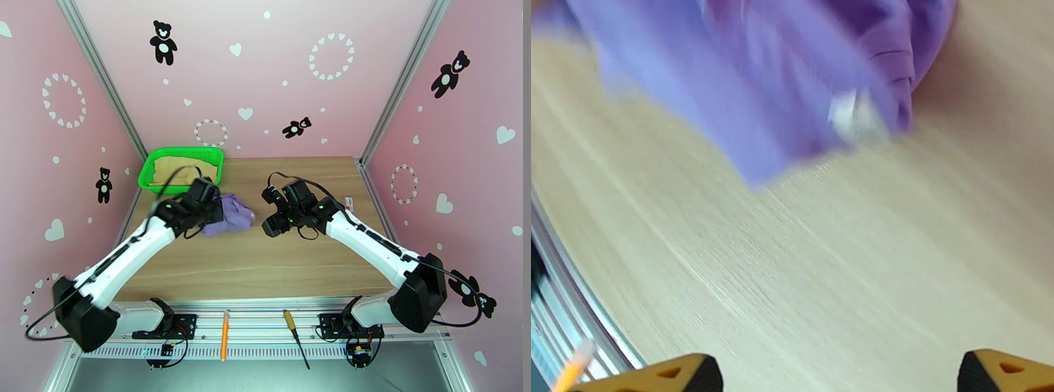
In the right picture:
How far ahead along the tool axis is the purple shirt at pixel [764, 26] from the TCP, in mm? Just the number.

100

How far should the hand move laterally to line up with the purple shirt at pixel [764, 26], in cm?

3.0 to the left

